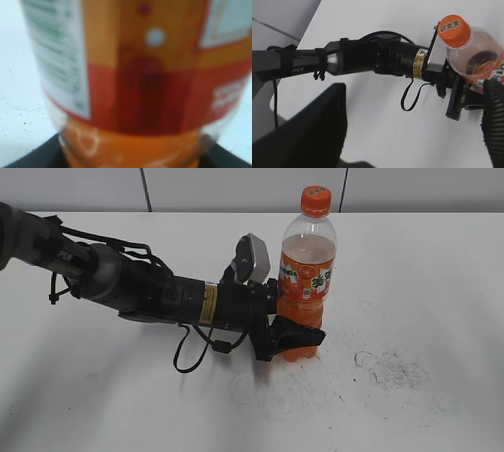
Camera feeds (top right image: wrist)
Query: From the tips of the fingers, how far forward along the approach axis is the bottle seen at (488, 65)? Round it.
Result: approximately 16 centimetres
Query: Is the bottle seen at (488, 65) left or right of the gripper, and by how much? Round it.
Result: right 8 centimetres
